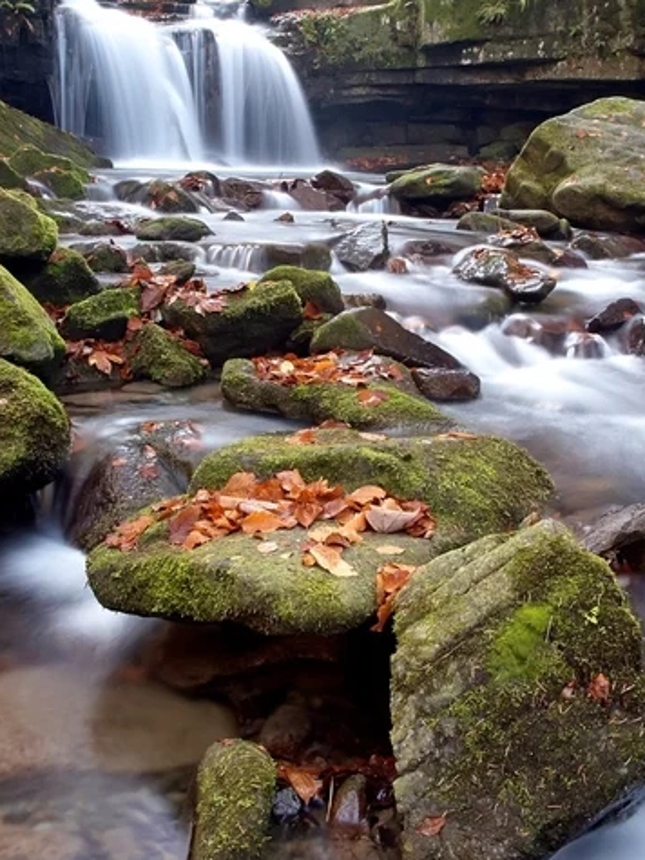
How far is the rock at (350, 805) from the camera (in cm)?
282.8
